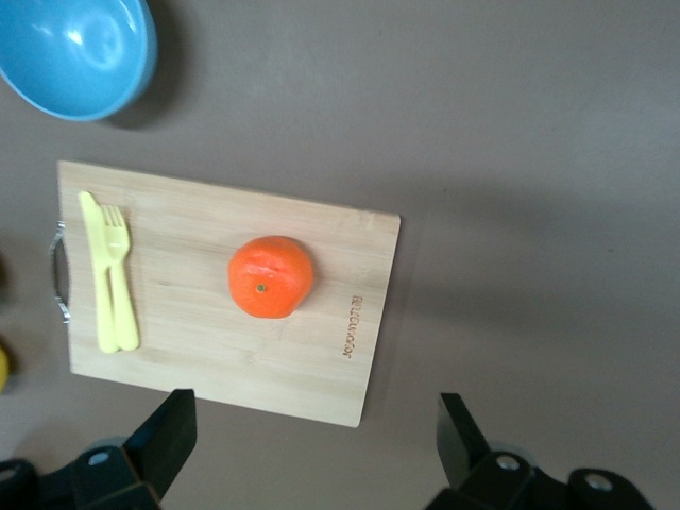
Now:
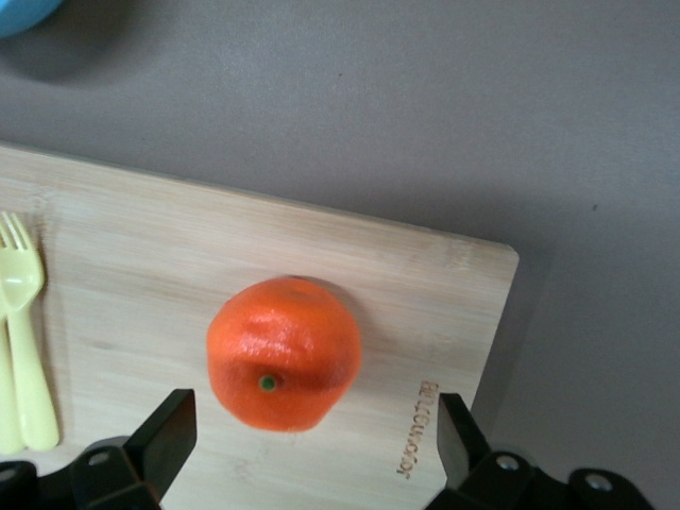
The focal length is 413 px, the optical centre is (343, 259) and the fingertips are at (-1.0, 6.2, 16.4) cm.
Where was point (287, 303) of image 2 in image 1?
[270, 247]
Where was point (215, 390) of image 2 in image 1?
[232, 296]
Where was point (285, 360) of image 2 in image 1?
[269, 276]
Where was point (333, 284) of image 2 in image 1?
[296, 239]
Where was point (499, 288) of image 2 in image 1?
[391, 238]
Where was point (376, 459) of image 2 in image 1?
[330, 346]
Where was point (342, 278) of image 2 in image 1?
[302, 236]
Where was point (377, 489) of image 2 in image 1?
[332, 366]
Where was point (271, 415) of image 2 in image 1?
[263, 306]
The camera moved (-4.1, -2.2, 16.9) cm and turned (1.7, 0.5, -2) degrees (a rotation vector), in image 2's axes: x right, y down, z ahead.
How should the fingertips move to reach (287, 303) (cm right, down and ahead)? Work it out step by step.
In image 1: (270, 247)
Lens distortion: small
With the camera's turn undone = (270, 247) rotated by (-1.7, -0.5, 2) degrees = (267, 257)
Parallax in y = 257 - 303 = -46 px
Pixels from centre = 257 - 259 = -2 px
Depth = (focal length * move down - pixels from centre * move ahead) / parallax = (413 * (-2.2) - (-2) * 16.9) / (-46) = (-908.6 - (-33.8)) / (-46) = -874.8 / (-46) = 19.0 cm
Right of the camera = (x - centre x) * depth / focal length = (287 - 343) * 19.0 / 413 = -2.6 cm
Down from the camera = (y - centre y) * depth / focal length = (303 - 259) * 19.0 / 413 = 2.0 cm
Offset = (right, down, depth) - fingertips = (-2.6, 2.0, 19.0) - (-1.0, 6.2, 16.4) = (-1.6, -4.2, 2.6) cm
Between the fingers? no
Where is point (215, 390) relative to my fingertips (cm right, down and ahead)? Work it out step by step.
In image 1: (232, 296)
Lens distortion: small
With the camera's turn undone = (232, 296) rotated by (-1.7, -0.5, 2) degrees = (226, 305)
Parallax in y = 305 - 390 = -85 px
Pixels from centre = 305 - 259 = 46 px
Depth = (focal length * move down - pixels from centre * move ahead) / parallax = (413 * (-2.2) - 46 * 16.9) / (-85) = (-908.6 - 777.4) / (-85) = -1686 / (-85) = 19.8 cm
Right of the camera = (x - centre x) * depth / focal length = (215 - 343) * 19.8 / 413 = -6.1 cm
Down from the camera = (y - centre y) * depth / focal length = (390 - 259) * 19.8 / 413 = 6.3 cm
Offset = (right, down, depth) - fingertips = (-6.1, 6.3, 19.8) - (-1.0, 6.2, 16.4) = (-5.1, 0.1, 3.4) cm
Between the fingers? no
